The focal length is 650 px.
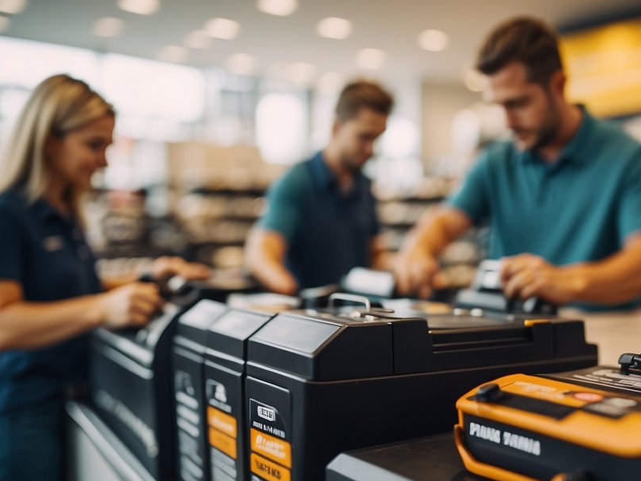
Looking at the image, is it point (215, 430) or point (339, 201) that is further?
point (339, 201)

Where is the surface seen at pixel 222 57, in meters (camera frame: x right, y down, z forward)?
(-1.48, -2.80, 10.25)

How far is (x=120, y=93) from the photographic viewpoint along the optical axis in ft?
34.3

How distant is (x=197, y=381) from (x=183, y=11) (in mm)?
7837

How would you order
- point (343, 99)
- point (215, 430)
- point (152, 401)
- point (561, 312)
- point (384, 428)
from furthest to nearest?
point (343, 99), point (561, 312), point (152, 401), point (215, 430), point (384, 428)

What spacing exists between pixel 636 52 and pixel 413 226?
4.41 m

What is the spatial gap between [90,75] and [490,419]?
416 inches

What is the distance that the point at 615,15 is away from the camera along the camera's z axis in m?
7.75

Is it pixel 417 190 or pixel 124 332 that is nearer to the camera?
pixel 124 332

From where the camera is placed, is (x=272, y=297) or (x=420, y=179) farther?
(x=420, y=179)

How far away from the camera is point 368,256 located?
2.92 metres

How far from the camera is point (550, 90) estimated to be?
195 cm

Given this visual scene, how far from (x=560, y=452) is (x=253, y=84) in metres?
12.0

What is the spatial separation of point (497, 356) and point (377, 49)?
30.9ft

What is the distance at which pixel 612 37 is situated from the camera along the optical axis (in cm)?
773

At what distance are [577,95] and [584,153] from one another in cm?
681

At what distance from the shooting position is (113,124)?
187 centimetres

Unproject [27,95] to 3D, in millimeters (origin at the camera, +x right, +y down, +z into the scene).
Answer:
(-779, -385, 1837)

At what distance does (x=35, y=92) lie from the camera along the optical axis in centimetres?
180

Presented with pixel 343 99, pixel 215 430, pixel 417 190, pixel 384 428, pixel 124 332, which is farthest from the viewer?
pixel 417 190

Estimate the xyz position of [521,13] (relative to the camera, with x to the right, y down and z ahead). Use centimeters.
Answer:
(252, -284, 806)

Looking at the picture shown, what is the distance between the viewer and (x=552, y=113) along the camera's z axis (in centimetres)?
197

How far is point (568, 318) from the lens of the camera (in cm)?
98
